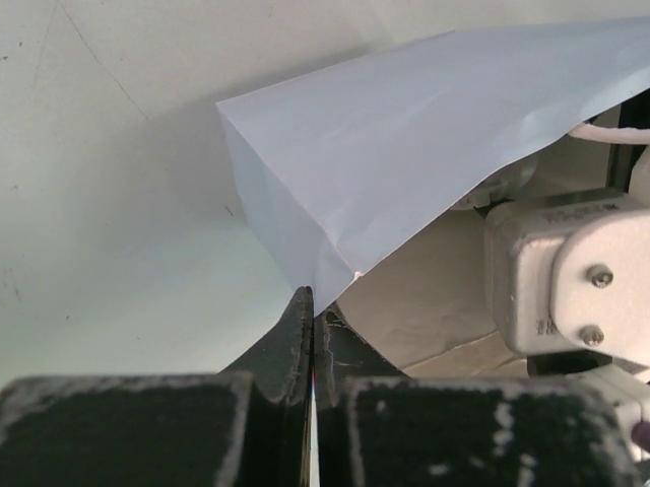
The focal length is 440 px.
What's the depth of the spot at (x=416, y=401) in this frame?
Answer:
Approx. 32 millimetres.
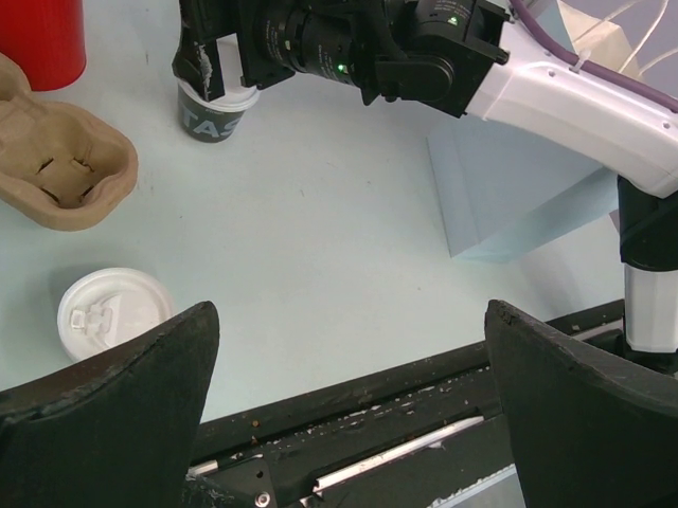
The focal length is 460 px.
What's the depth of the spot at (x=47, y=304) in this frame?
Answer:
Approx. 420 millimetres.
